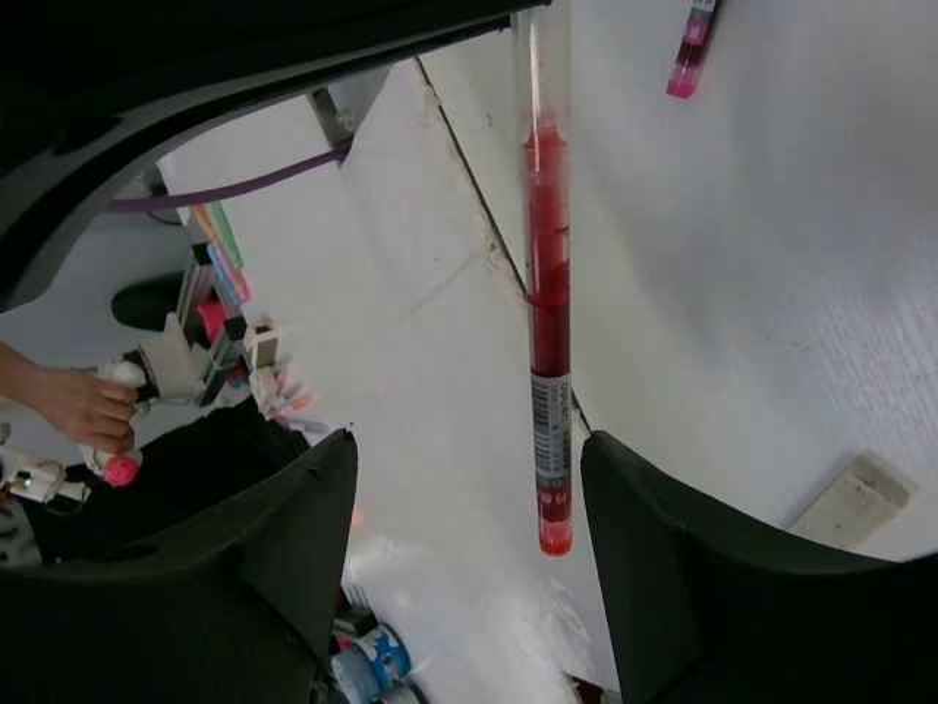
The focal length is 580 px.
Input: The red pen at (543, 28): left or right of the hand?
Output: right
Input: How far is the red pen at (543, 28) in front of your fingers, counting only the direction they point?
Output: 31 mm
Input: Is the beige-grey eraser block at (871, 492) to the gripper's left or to its right?
Output: right
